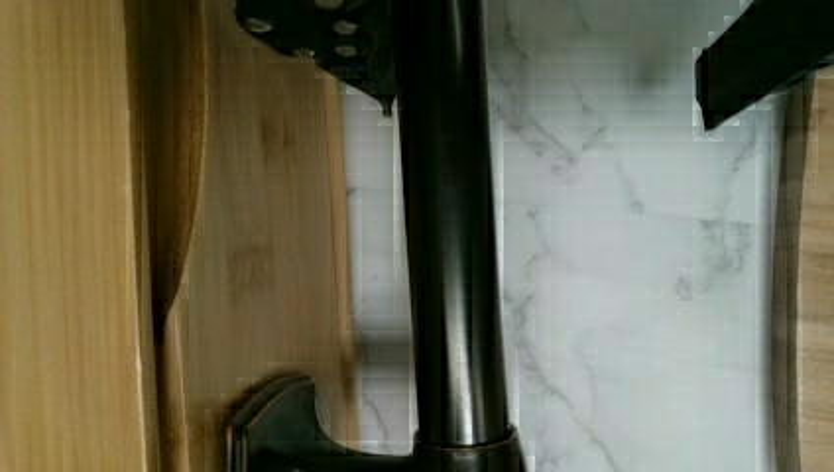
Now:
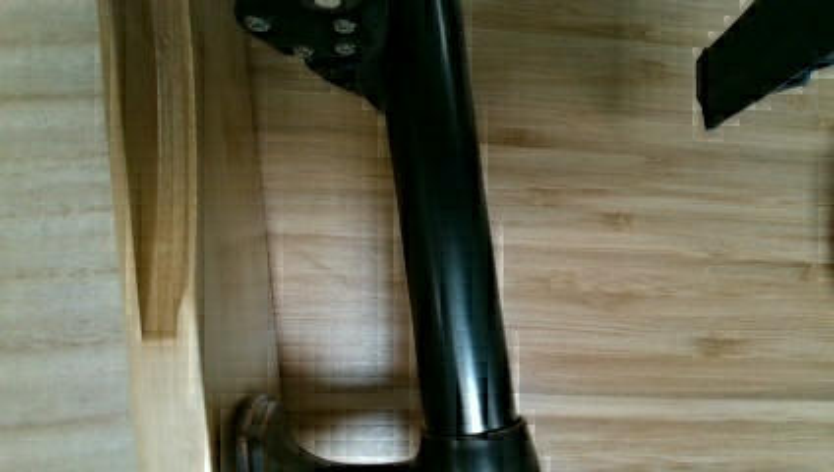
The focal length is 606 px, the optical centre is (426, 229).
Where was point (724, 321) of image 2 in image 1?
out of view
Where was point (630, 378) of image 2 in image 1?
out of view
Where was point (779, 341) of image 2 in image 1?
out of view
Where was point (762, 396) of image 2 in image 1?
out of view
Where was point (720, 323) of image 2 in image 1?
out of view
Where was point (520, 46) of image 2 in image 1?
out of view
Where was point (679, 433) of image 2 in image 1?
out of view
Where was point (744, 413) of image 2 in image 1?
out of view
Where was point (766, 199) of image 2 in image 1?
out of view
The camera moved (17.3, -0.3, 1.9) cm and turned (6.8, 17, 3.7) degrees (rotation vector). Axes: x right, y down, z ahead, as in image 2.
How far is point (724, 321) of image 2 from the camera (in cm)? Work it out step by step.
Same point in image 1: out of view, so can't triangulate
Depth ≈ 22.3 cm
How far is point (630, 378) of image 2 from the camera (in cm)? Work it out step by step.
Same point in image 1: out of view, so can't triangulate
Depth ≈ 21.7 cm
